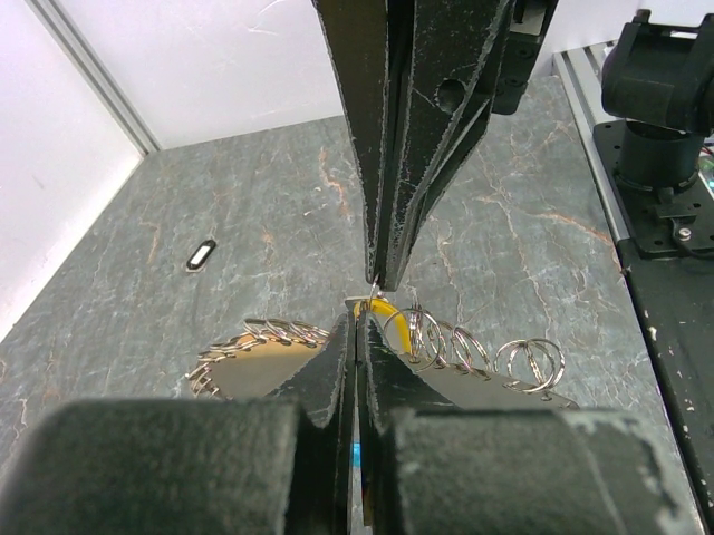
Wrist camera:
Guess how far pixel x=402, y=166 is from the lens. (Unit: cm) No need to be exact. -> 13 centimeters
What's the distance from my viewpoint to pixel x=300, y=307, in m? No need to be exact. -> 0.44 meters
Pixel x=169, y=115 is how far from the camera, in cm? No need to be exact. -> 79 centimeters
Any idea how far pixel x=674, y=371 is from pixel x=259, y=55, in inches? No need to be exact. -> 26 inches
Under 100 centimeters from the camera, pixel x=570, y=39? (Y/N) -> Y
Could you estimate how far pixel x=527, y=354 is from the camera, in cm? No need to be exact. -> 33 centimeters
